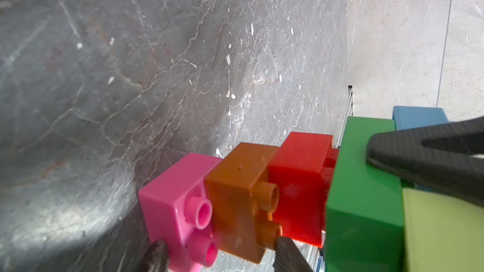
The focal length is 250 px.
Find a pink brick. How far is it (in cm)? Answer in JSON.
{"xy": [176, 207], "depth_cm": 7.9}
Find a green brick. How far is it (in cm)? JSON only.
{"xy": [364, 205], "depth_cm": 6.8}
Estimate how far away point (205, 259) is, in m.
0.084
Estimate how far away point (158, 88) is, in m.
0.092
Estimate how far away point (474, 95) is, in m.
0.551
